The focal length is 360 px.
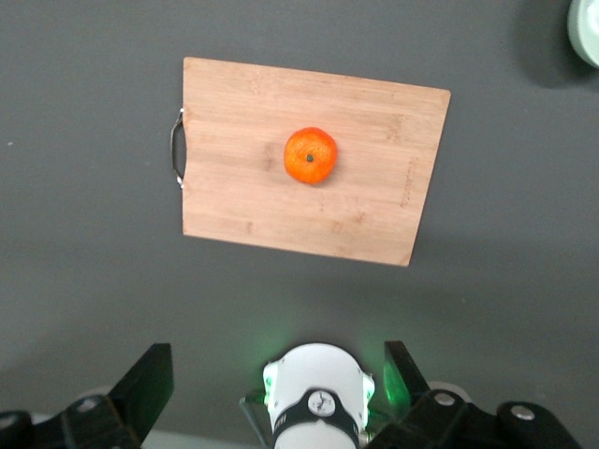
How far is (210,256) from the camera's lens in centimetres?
54.5

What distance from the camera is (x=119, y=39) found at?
0.452 metres

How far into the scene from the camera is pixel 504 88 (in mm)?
440

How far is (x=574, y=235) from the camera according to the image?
49.6 centimetres

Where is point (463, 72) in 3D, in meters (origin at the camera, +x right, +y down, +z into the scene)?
(0.196, -0.190, 0.438)

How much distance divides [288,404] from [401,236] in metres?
0.287

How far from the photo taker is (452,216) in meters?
0.499

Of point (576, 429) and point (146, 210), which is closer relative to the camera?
point (146, 210)

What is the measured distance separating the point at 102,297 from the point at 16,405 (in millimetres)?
322

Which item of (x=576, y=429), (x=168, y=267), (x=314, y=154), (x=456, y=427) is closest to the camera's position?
(x=456, y=427)

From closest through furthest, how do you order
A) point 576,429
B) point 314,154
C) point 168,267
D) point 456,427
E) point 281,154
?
point 456,427 < point 314,154 < point 281,154 < point 168,267 < point 576,429

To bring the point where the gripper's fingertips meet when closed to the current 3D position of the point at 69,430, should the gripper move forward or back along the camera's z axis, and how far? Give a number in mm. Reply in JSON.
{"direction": "back", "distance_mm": 70}

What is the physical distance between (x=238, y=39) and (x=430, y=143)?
27.1cm

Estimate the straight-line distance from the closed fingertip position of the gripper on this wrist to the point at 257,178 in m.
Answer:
0.354

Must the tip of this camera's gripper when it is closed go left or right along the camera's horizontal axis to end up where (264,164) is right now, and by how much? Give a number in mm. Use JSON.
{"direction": "left", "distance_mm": 40}

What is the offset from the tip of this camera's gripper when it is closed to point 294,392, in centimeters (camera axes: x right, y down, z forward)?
(-0.1, 17.7, 36.4)

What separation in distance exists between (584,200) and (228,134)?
0.480m

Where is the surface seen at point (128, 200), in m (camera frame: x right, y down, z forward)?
(-0.252, -0.040, 0.524)

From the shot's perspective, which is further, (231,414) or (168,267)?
(231,414)

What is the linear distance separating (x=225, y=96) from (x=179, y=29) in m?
0.097

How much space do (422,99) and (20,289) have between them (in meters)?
0.679

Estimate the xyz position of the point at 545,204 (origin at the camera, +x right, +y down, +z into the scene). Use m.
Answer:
(0.327, -0.033, 0.485)

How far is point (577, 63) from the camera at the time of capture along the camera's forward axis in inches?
16.77

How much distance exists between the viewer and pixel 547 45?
1.385ft

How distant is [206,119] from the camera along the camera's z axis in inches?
18.44

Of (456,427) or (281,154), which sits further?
(281,154)

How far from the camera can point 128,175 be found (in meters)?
0.511
